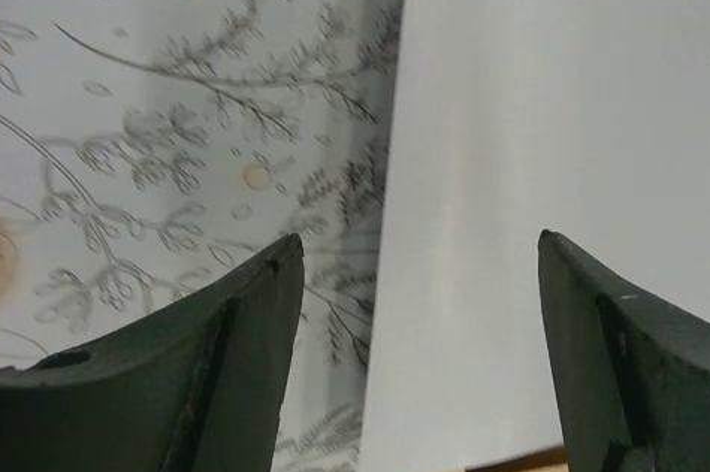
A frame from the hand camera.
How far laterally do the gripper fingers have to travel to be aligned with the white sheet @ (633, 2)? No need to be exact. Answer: 4 inches right.
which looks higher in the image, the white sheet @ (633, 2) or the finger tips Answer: The white sheet @ (633, 2).
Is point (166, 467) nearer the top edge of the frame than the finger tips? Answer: No.
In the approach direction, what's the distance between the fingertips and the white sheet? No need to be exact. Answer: Approx. 6 inches.
